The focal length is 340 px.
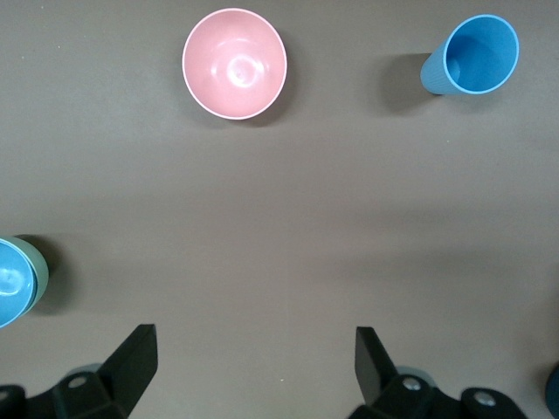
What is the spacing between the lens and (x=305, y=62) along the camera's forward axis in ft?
1.576

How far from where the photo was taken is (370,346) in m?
0.128

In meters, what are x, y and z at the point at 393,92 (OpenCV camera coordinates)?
(0.161, -0.170, 0.484)

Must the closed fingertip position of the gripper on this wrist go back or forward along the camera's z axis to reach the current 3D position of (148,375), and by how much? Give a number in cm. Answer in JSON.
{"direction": "back", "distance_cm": 2.3}

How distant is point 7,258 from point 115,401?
57.0 cm

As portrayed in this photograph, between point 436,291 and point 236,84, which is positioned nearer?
point 236,84

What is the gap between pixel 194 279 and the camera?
548 millimetres

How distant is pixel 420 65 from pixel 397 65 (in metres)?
0.032

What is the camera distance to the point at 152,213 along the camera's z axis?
530 millimetres

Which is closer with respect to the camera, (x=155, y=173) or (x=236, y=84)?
(x=236, y=84)

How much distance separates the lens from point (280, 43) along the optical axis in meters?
0.432

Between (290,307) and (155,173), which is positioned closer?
(155,173)

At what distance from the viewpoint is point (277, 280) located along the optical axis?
543 mm

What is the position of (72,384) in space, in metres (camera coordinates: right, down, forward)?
(-0.064, 0.053, 0.103)

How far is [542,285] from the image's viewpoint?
530mm

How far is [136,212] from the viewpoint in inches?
20.88

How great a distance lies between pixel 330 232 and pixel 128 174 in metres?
0.325

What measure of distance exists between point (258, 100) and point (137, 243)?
0.295 m

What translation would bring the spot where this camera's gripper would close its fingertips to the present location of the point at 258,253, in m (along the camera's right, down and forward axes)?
(-0.027, 0.008, 0.372)

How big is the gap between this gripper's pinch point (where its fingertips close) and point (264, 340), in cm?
43.1

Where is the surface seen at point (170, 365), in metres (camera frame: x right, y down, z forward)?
(-0.192, 0.267, 0.580)

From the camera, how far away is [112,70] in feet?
1.613

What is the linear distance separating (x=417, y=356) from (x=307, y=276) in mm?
233

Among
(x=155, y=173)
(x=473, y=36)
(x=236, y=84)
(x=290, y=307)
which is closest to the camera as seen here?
(x=473, y=36)

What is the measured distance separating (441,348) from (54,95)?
2.391 ft

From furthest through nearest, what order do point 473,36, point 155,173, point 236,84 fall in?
1. point 155,173
2. point 236,84
3. point 473,36

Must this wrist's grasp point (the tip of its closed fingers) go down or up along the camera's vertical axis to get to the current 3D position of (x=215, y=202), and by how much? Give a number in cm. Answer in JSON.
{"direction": "up", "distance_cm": 7.3}
